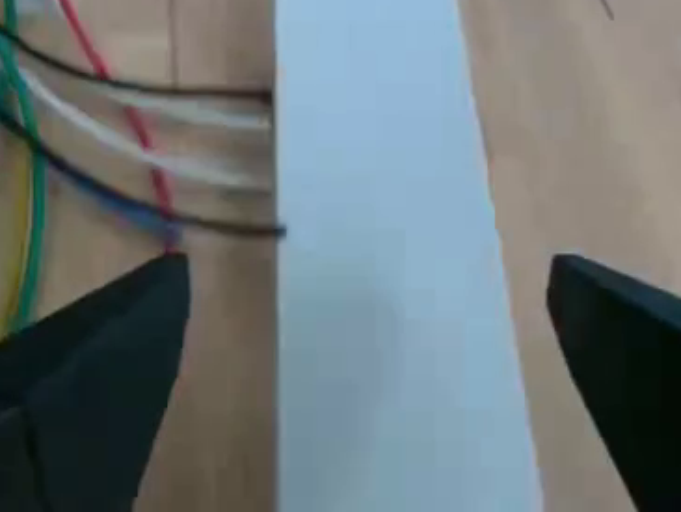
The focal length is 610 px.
the white plastic strip at 404,434 relative to the jaws, all three axes please 0.7 cm to the right; 3.5 cm down; 0.0 cm back.
